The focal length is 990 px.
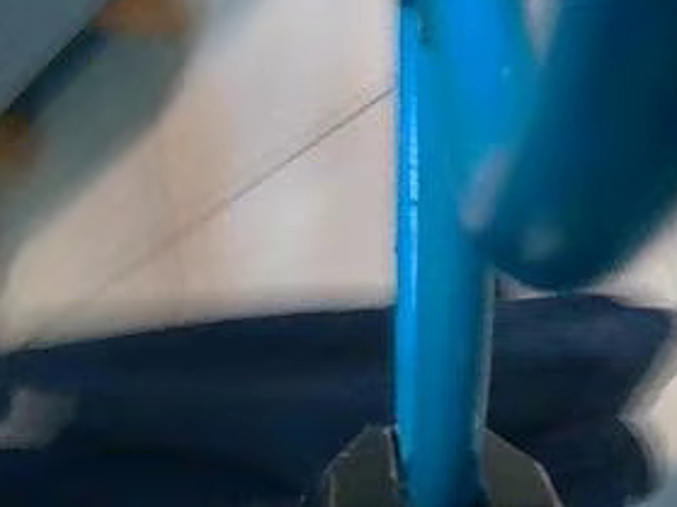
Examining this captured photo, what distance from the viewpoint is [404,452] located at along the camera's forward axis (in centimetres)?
8.6

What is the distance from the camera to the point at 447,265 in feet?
0.262

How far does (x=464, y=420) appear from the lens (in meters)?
0.082

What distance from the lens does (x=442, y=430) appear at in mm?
82

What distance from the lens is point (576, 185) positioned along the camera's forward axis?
0.069 metres

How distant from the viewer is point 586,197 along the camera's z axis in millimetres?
69

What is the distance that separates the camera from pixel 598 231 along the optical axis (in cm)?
7.0

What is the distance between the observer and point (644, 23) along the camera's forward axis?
6.5 cm
